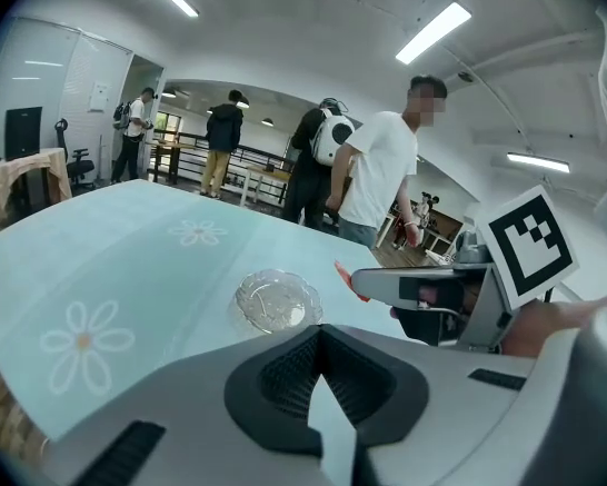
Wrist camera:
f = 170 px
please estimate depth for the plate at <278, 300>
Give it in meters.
About 0.306 meters.
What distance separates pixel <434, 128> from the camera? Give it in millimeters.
2477 millimeters.
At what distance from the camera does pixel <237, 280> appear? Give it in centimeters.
Roughly 32.8 centimeters.
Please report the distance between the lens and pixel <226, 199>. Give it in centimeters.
Roughly 267.1 centimeters from the viewpoint.
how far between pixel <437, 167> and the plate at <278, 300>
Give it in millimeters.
Approximately 4252 millimeters.
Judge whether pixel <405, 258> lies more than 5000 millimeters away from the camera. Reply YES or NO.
NO.
